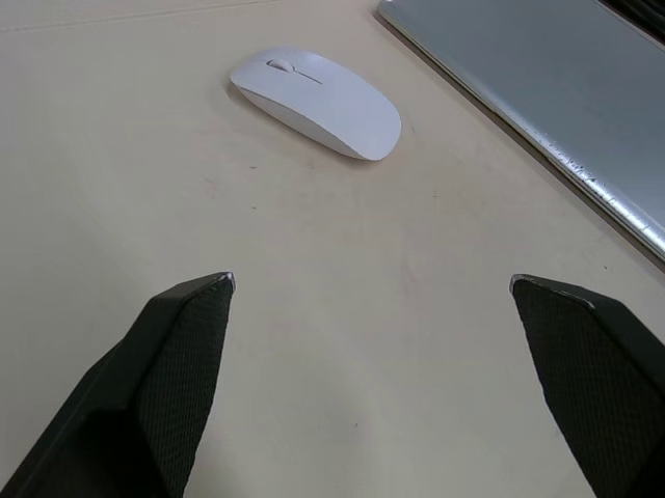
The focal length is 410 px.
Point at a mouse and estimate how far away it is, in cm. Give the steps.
Location: (317, 98)
Opposite edges: (247, 59), (397, 141)
Apparent size = sqrt((397 - 247)**2 + (141 - 59)**2) = 171 px
Real size ~ 11.0 cm
Depth = focal length * real size / apparent size = 410 * 11.0 / 171 = 26.4 cm
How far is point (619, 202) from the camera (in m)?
0.27
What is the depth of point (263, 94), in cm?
24.5
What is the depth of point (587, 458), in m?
0.07
